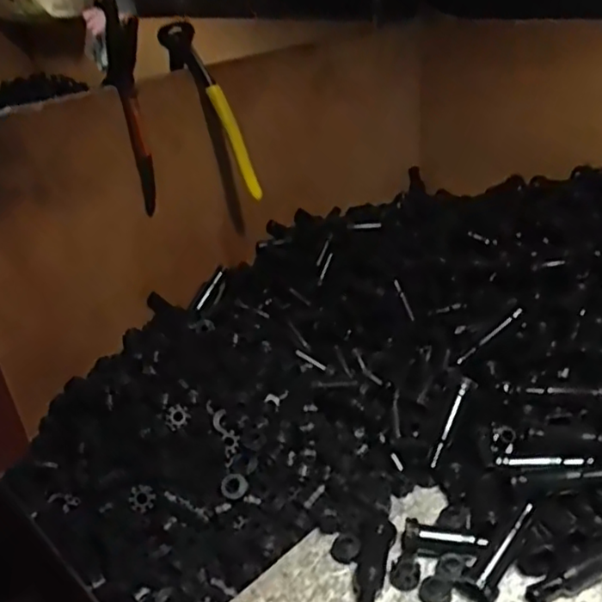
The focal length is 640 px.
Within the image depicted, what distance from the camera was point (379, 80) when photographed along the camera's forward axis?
75.6 cm

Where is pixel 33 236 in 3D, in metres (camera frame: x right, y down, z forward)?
(-0.221, -0.054, 0.533)

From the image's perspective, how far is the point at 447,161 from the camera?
0.841 meters

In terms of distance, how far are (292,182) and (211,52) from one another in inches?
6.77

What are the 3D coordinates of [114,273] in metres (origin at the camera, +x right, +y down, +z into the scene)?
(-0.182, -0.027, 0.628)

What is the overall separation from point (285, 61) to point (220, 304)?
0.842 ft

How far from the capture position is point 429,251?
652mm

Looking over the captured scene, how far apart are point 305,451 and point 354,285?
8.18 inches

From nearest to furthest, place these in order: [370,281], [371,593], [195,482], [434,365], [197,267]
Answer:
1. [371,593]
2. [195,482]
3. [434,365]
4. [370,281]
5. [197,267]

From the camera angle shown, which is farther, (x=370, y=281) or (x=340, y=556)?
(x=370, y=281)

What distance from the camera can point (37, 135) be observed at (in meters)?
0.511

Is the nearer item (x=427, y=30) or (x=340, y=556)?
(x=340, y=556)

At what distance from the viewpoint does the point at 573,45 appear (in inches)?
27.01

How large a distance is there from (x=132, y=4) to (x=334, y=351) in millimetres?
1277

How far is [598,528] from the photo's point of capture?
421mm

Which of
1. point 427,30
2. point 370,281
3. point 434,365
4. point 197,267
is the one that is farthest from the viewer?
point 427,30

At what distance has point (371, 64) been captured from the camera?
74.3 cm

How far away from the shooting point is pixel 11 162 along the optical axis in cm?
49.6

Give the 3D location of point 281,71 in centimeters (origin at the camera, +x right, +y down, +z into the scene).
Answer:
(-2.0, -23.4, 65.7)

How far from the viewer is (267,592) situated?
0.417m

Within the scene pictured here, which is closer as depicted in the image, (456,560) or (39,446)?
(456,560)

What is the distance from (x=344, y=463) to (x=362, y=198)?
40.5cm

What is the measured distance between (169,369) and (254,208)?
0.205 m
